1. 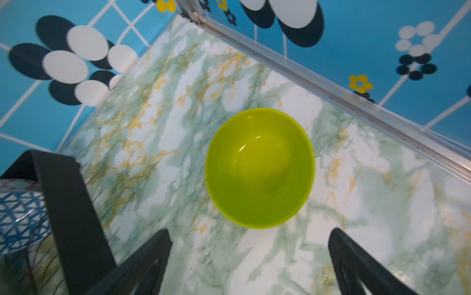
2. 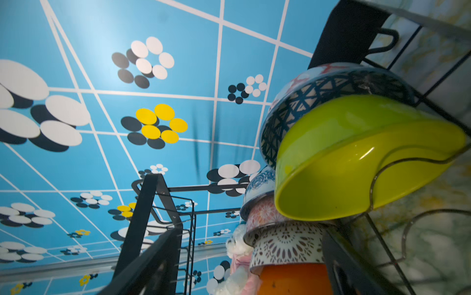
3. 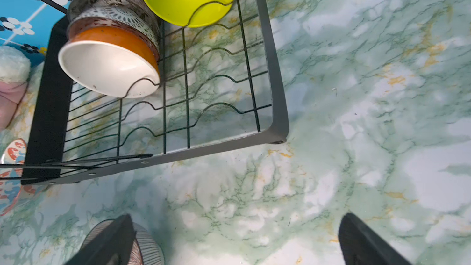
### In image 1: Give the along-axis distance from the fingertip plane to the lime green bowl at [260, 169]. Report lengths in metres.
Roughly 0.114 m.

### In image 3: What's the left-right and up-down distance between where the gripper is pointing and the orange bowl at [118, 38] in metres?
0.133 m left, 0.042 m up.

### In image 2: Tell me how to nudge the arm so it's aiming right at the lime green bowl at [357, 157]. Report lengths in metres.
0.101 m right, 0.012 m up.

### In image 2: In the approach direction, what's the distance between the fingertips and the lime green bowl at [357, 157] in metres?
Roughly 0.066 m.

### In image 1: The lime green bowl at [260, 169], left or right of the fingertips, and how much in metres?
0.019 m right.

